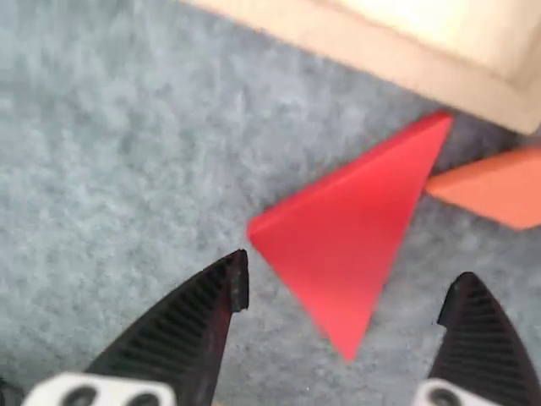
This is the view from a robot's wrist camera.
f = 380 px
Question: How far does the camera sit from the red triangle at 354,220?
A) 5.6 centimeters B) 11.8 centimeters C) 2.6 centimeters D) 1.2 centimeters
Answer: B

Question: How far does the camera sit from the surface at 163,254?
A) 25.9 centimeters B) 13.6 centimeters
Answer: B

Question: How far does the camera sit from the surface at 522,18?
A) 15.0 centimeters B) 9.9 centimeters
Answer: B

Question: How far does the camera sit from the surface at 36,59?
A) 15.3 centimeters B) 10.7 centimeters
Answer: B

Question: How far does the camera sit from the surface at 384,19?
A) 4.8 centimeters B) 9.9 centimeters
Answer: B

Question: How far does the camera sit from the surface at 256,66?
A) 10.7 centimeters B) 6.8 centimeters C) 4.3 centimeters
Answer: A

